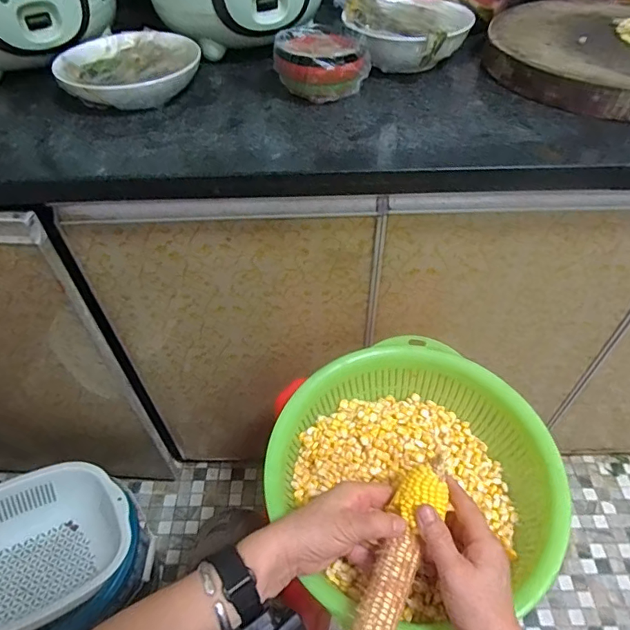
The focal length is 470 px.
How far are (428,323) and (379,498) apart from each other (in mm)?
345

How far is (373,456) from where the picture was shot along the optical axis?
21.90 inches

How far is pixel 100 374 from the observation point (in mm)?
776

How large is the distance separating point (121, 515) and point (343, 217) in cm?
61.7

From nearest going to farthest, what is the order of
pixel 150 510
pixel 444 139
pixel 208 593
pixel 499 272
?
pixel 208 593
pixel 444 139
pixel 499 272
pixel 150 510

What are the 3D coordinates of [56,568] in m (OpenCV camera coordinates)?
(-0.443, 0.435, 0.801)

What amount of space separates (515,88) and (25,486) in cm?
100.2

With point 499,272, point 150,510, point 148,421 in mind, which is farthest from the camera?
point 150,510

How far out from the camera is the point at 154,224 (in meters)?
0.585

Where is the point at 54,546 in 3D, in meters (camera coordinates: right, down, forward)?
(-0.459, 0.408, 0.824)

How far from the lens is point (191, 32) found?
662 millimetres

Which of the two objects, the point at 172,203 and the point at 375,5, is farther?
the point at 375,5

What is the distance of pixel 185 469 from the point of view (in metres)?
1.113

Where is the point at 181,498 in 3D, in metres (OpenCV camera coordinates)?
(-0.304, 0.419, 1.067)

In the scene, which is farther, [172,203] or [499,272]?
[499,272]

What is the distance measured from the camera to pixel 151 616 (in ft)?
1.213

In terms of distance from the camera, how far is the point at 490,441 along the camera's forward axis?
0.585 metres

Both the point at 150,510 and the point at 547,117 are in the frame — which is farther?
the point at 150,510

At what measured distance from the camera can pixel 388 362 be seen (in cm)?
59.8

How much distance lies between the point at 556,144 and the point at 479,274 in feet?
0.636

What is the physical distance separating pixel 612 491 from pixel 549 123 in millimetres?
894

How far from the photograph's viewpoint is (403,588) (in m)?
0.399

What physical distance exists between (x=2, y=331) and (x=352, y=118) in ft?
1.977
